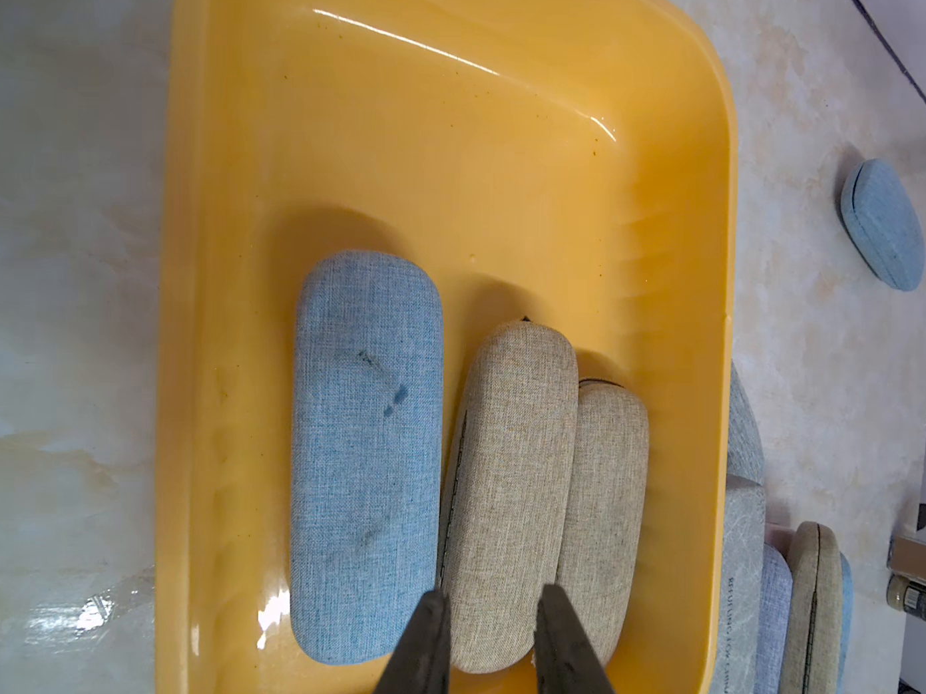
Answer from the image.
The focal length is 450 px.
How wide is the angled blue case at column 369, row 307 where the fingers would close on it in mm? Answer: 56 mm
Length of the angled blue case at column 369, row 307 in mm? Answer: 151 mm
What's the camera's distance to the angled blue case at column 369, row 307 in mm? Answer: 171 mm
